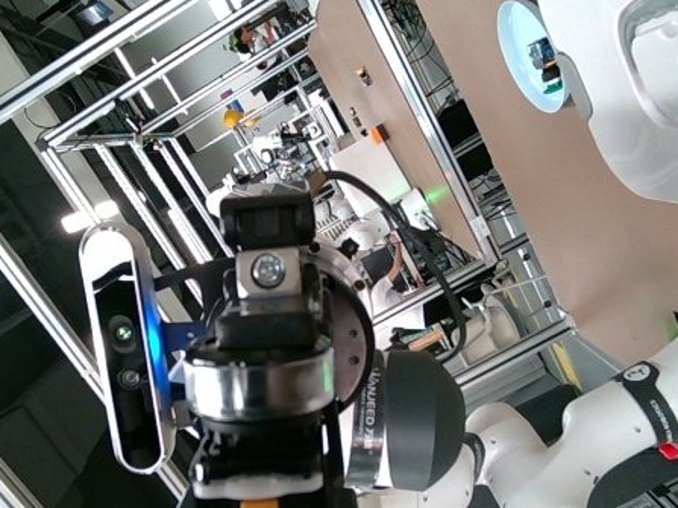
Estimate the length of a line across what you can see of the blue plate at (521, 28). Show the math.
True span: about 18.3 cm
Edge pixels: (510, 1), (549, 112)
Span in pixels = sqrt((549 - 510)^2 + (112 - 1)^2) = 118 px
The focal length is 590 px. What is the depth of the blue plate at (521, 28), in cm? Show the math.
Depth = focal length * true span / span in pixels = 590 * 18.3 / 118 = 91.5 cm
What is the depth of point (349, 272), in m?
0.282
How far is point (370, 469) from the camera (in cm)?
39.3
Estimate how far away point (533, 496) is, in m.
0.847
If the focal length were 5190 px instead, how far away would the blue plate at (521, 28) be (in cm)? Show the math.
Depth = focal length * true span / span in pixels = 5190 * 18.3 / 118 = 804.9 cm
